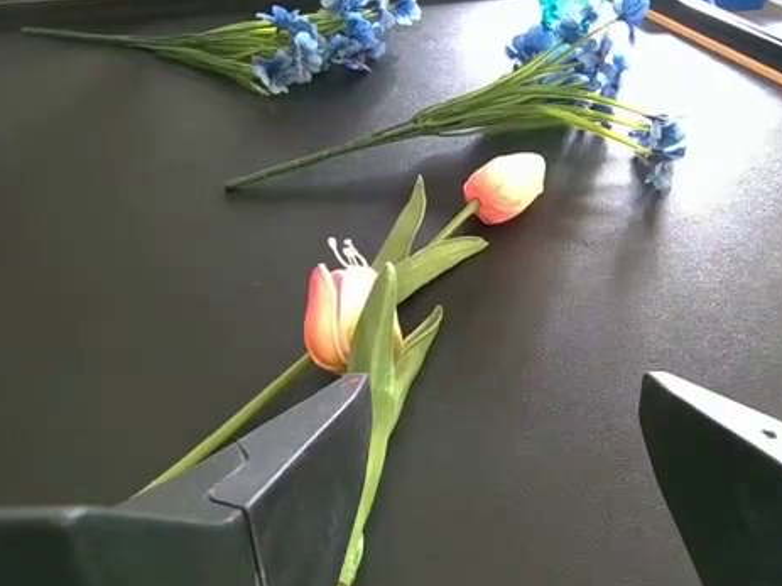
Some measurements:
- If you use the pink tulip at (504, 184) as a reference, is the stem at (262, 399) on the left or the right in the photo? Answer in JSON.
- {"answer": "left"}
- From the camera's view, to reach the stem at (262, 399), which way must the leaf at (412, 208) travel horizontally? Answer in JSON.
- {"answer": "left"}
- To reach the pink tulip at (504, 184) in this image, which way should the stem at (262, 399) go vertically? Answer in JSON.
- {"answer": "up"}
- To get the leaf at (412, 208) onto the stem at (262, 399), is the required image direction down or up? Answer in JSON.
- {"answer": "down"}
